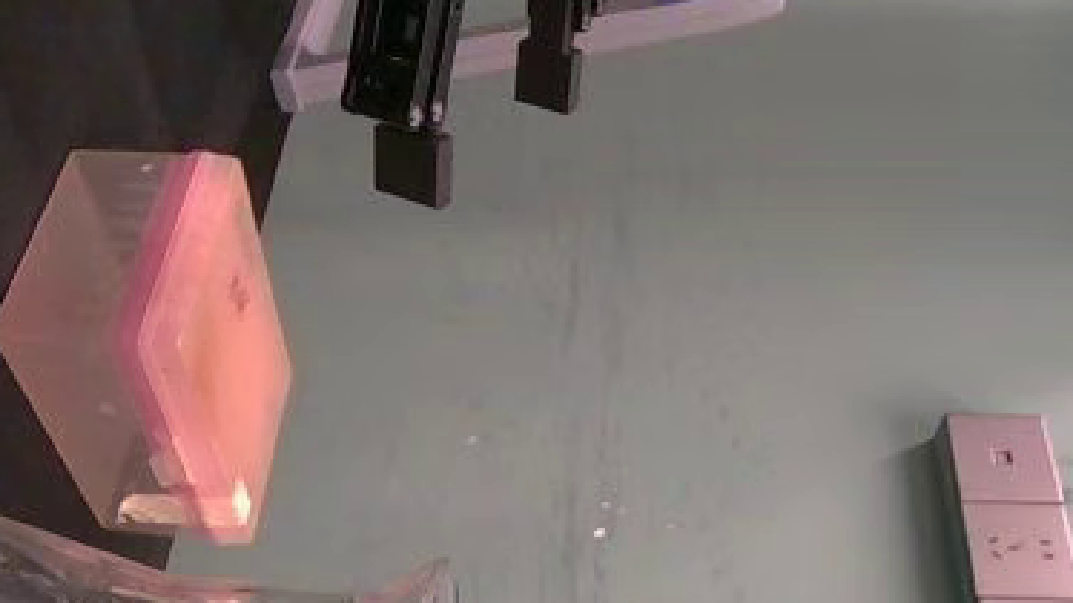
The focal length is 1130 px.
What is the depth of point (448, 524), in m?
0.88
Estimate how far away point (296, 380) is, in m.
0.95
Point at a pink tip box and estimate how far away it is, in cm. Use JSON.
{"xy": [139, 323], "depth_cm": 32.2}
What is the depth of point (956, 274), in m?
1.05
